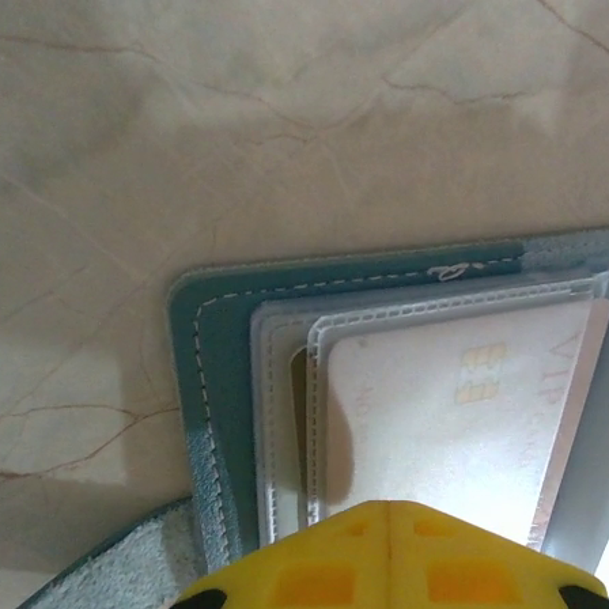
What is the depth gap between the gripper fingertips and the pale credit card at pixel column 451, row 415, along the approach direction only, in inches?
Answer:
0.3 inches
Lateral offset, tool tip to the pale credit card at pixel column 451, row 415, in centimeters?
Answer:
1.1 centimeters to the right
